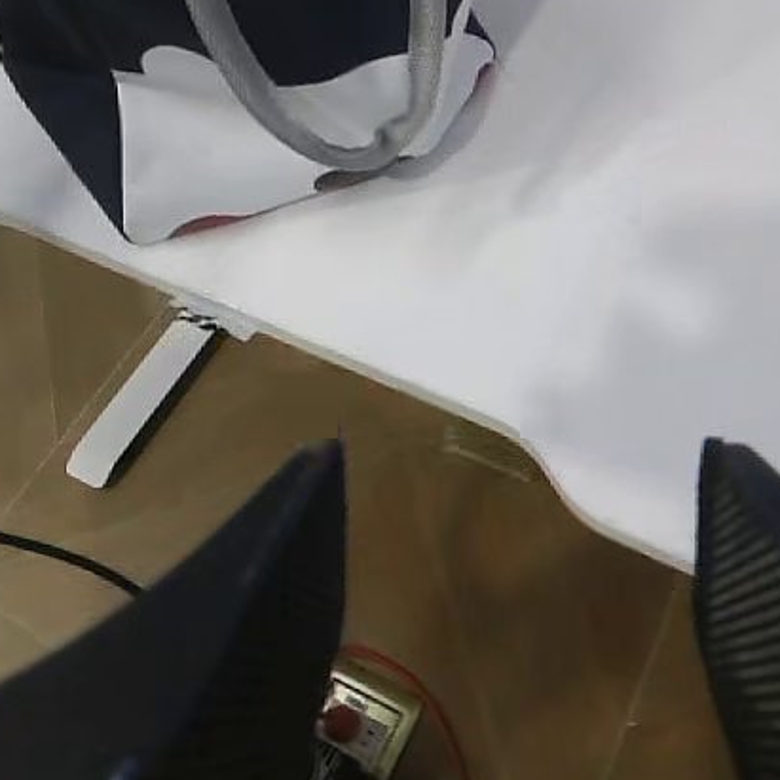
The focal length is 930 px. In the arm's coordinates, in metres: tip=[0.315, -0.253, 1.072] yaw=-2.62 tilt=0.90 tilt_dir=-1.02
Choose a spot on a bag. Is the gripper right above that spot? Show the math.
Bag: pixel (213, 52)
Where the gripper would land: (540, 761)
Error right in the image ≈ -0.125 m
Error up in the image ≈ 0.242 m
Image right, in the arm's axes = (cos(yaw), sin(yaw)) = (cos(-2.62), sin(-2.62)) = (-0.867, -0.498)
Image up, in the arm's axes = (-sin(yaw), cos(yaw)) = (0.498, -0.867)
Move = error right * image right + error up * image up = -0.125 * (-0.867, -0.498) + 0.242 * (0.498, -0.867) = (0.229, -0.148) m
Goal = tip + move = (0.315, -0.253) + (0.229, -0.148) = (0.544, -0.401) m
Distance to move = sqrt(0.229^2 + (-0.148)^2) = 0.273 m
Lined up (within 0.02 m)? 0.273 >= 0.02, so no
